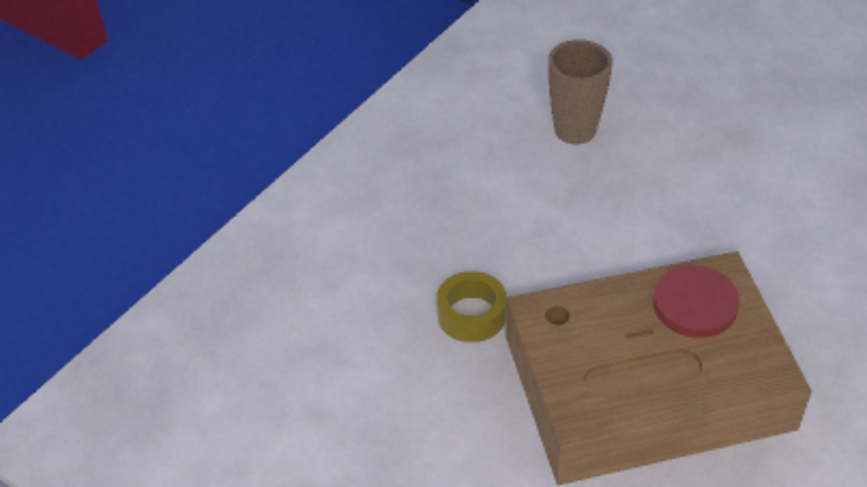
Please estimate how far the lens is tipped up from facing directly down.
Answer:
43°
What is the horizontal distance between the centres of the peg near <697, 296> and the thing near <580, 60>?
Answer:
224 millimetres
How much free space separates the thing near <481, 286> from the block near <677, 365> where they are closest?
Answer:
6 millimetres
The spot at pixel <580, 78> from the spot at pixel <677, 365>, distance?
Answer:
247 millimetres
